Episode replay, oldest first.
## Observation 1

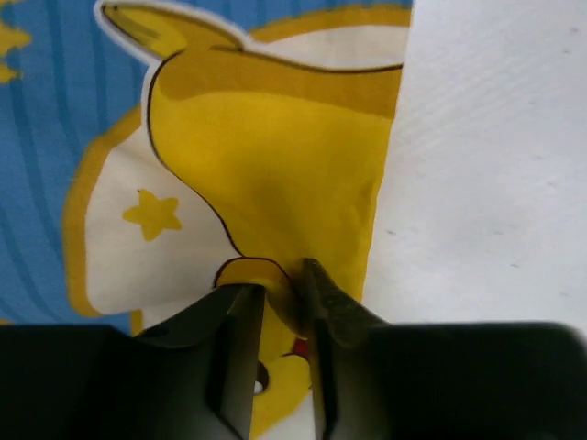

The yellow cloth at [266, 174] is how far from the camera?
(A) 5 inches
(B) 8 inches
A
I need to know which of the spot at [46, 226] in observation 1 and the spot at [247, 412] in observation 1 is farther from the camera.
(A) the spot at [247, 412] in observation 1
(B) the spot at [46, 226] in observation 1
B
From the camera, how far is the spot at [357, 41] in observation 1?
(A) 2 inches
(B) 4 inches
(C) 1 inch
B
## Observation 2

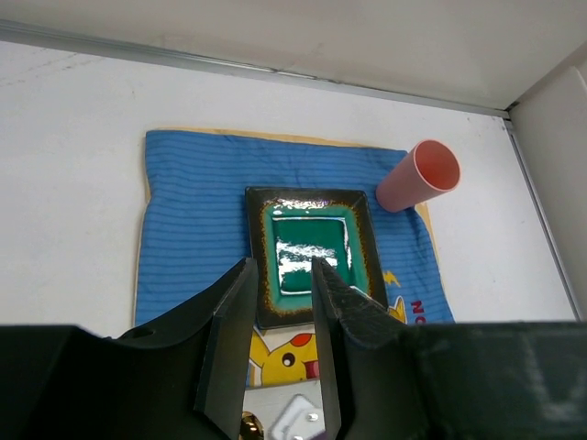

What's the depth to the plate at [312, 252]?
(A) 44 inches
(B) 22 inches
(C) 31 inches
B
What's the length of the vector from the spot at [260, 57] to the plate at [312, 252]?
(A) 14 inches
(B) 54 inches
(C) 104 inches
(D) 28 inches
A
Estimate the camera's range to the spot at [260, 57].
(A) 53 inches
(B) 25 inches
B
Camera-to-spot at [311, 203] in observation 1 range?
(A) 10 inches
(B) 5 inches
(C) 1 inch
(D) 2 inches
B
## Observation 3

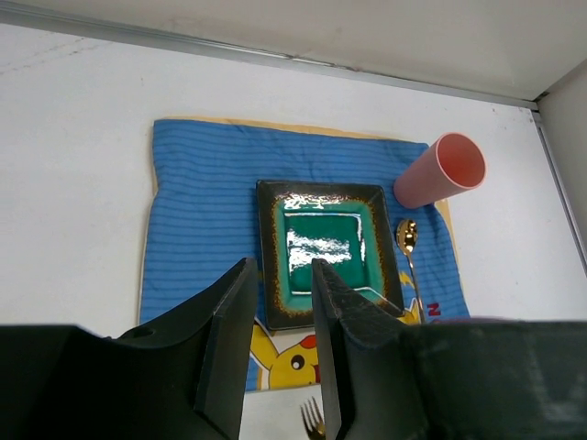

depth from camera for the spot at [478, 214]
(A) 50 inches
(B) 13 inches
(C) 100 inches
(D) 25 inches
D
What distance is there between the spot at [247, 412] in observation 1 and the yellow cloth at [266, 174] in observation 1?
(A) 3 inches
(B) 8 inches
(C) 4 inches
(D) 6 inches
A
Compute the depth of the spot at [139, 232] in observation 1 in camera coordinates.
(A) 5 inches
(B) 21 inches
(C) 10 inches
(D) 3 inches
A
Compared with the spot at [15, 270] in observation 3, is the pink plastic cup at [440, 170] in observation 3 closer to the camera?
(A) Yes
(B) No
B
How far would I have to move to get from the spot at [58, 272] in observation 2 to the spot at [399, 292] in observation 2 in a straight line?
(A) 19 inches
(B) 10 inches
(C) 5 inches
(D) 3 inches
A
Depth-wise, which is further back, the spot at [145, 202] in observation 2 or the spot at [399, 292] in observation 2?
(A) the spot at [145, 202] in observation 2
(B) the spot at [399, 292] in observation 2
B
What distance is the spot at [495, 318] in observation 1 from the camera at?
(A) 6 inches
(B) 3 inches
A
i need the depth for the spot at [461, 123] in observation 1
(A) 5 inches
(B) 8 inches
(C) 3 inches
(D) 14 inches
A
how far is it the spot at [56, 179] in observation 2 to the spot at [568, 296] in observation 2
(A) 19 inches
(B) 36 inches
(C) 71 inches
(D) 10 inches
B
